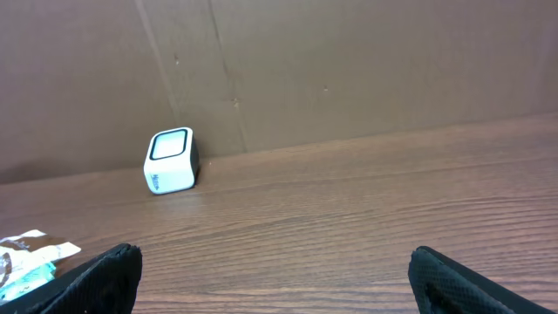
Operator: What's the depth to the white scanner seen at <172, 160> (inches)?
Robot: Depth: 20.7 inches.
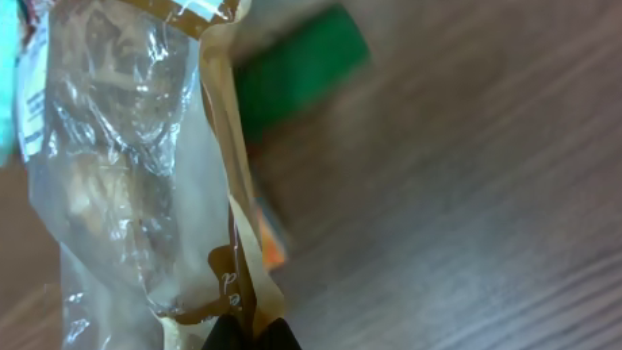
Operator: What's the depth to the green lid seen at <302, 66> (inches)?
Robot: Depth: 8.5 inches.
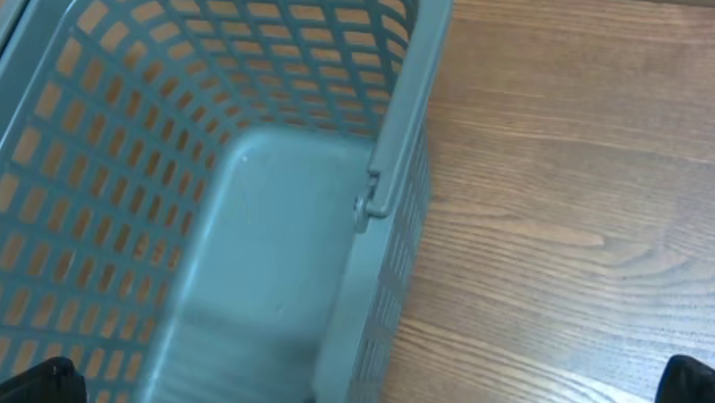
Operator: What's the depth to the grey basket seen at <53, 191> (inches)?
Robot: Depth: 14.9 inches.
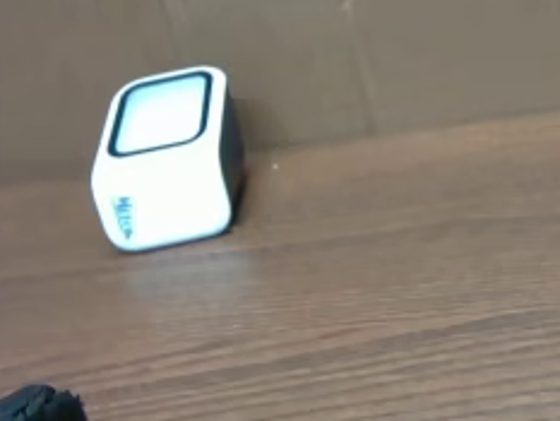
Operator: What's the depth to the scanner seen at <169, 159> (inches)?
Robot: Depth: 22.0 inches.
